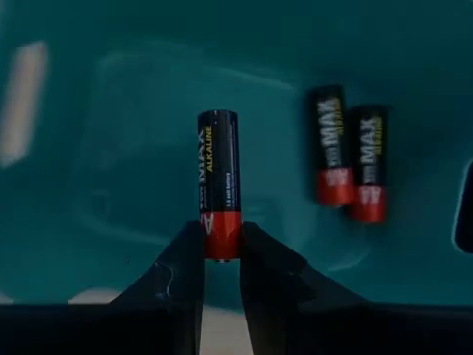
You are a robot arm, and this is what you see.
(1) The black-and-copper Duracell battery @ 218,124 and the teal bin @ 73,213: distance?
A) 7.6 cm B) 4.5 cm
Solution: A) 7.6 cm
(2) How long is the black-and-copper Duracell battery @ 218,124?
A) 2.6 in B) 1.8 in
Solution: B) 1.8 in
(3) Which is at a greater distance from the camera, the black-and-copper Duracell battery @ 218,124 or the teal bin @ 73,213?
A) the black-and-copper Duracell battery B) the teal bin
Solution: B) the teal bin
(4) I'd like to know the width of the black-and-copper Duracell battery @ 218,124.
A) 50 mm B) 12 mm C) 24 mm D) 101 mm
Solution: B) 12 mm
